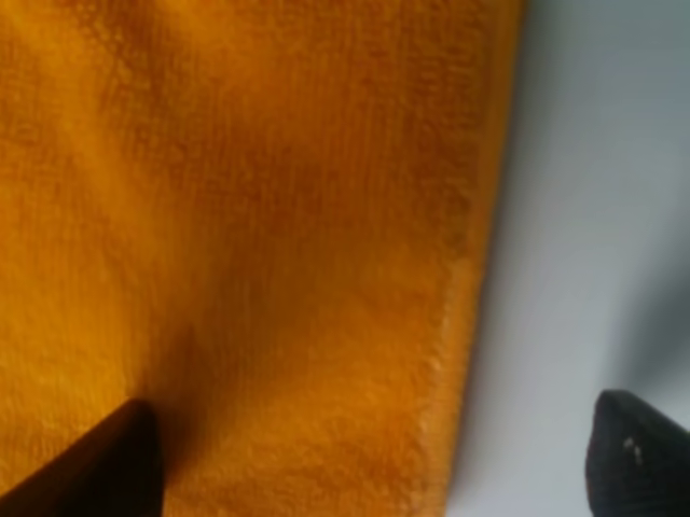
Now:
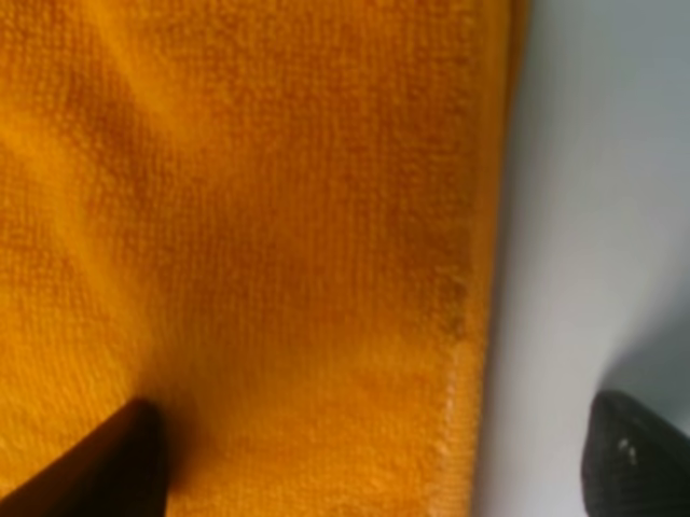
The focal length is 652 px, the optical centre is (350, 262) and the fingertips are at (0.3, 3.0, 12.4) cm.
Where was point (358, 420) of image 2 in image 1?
[356, 337]
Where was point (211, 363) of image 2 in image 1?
[216, 271]
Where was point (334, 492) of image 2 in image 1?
[329, 404]
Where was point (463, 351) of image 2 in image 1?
[462, 268]
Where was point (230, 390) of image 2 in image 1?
[235, 303]
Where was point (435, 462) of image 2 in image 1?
[428, 377]
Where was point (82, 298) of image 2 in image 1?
[83, 199]
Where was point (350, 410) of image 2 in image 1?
[350, 328]
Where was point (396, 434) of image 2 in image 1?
[392, 351]
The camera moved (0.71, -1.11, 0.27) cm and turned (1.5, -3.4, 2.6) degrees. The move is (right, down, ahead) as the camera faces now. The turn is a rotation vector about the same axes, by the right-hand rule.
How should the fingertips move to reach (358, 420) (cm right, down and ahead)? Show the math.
Same point in image 1: (356, 337)
Lens distortion: small
Corrected for the turn = (356, 337) rotated by (-1.5, 3.4, -2.6) degrees = (399, 353)
Parallax in y = 353 − 420 = -67 px
Pixels from centre = 353 − 262 = 91 px
Depth = (focal length × move down − pixels from centre × move ahead) ÷ parallax = (652 × (-1.11) − 91 × 0.27) ÷ (-67) = (-723.72 − 24.57) ÷ (-67) = -748.29 ÷ (-67) = 11.2 cm
Right of the camera = (x − centre x) × depth ÷ focal length = (358 − 350) × 11.2 ÷ 652 = 0.1 cm
Down from the camera = (y − centre y) × depth ÷ focal length = (420 − 262) × 11.2 ÷ 652 = 2.7 cm
From the fingertips = (right, down, depth) − fingertips = (0.1, 2.7, 11.2) − (0.3, 3.0, 12.4) = (-0.2, -0.3, -1.2) cm
Between the fingers? yes
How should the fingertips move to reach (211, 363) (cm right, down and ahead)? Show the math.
Same point in image 1: (216, 271)
Lens distortion: small
Corrected for the turn = (216, 271) rotated by (-1.5, 3.4, -2.6) degrees = (257, 293)
Parallax in y = 293 − 363 = -70 px
Pixels from centre = 293 − 262 = 31 px
Depth = (focal length × move down − pixels from centre × move ahead) ÷ parallax = (652 × (-1.11) − 31 × 0.27) ÷ (-70) = (-723.72 − 8.37) ÷ (-70) = -732.09 ÷ (-70) = 10.5 cm
Right of the camera = (x − centre x) × depth ÷ focal length = (211 − 350) × 10.5 ÷ 652 = -2.2 cm
Down from the camera = (y − centre y) × depth ÷ focal length = (363 − 262) × 10.5 ÷ 652 = 1.6 cm
From the fingertips = (right, down, depth) − fingertips = (-2.2, 1.6, 10.5) − (0.3, 3.0, 12.4) = (-2.5, -1.4, -1.9) cm
Between the fingers? no
